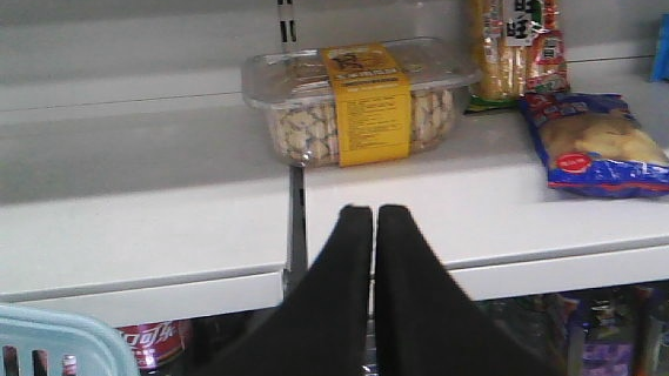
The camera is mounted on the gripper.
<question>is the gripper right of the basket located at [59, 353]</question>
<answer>yes</answer>
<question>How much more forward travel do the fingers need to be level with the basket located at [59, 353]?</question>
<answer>15.2 centimeters</answer>
